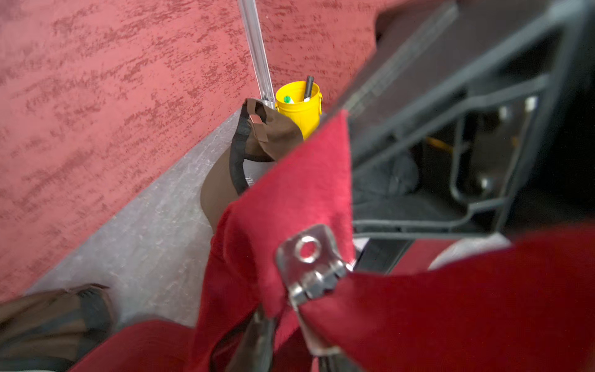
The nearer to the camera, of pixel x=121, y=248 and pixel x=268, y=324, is pixel x=268, y=324.
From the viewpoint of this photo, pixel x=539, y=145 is 5.5 centimeters away.
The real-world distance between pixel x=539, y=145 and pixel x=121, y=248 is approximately 53.8 centimeters.
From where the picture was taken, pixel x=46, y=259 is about 39.1 centimeters away.
